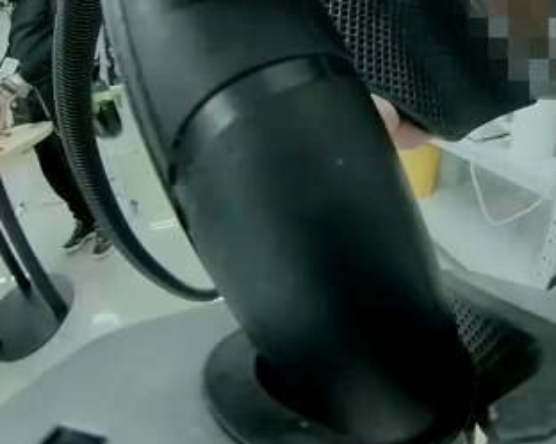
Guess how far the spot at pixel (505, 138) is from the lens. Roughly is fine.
0.62m.
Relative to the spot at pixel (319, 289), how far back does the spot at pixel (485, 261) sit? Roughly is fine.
0.78m.
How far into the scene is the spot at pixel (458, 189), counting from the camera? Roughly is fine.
1.12m.
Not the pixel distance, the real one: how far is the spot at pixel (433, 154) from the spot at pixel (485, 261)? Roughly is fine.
0.52m.
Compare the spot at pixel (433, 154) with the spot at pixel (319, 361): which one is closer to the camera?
The spot at pixel (319, 361).
